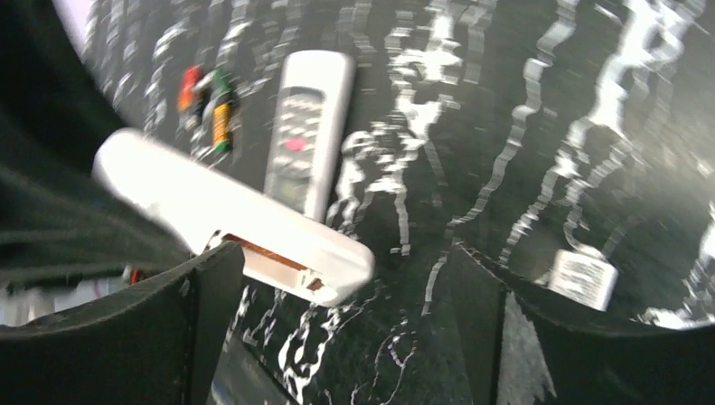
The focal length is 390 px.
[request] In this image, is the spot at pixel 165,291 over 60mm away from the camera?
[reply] yes
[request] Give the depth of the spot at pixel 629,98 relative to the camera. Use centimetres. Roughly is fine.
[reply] 18cm
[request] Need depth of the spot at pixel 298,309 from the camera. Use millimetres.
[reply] 312mm
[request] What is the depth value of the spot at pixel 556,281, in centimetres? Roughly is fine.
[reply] 19cm
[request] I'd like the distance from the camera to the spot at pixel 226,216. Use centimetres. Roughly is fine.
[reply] 17cm
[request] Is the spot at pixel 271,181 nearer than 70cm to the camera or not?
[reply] yes
